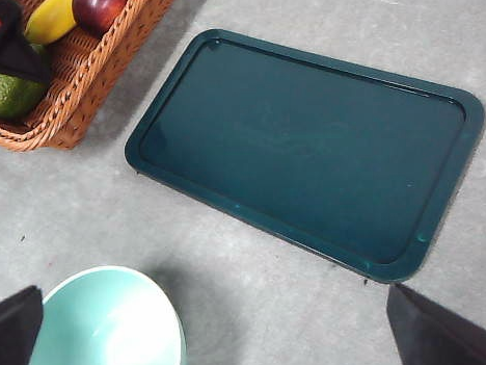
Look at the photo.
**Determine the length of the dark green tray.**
It comes to about 10.8 inches.

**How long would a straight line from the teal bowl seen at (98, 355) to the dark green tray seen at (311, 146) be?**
Looks like 9.4 inches.

